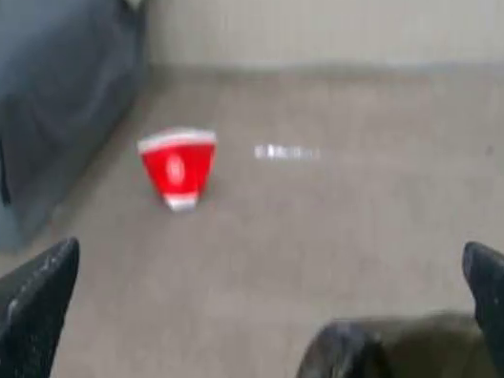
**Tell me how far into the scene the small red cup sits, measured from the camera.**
Seen from the camera, the small red cup lies at a depth of 90.1 cm.

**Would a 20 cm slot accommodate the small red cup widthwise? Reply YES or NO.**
YES

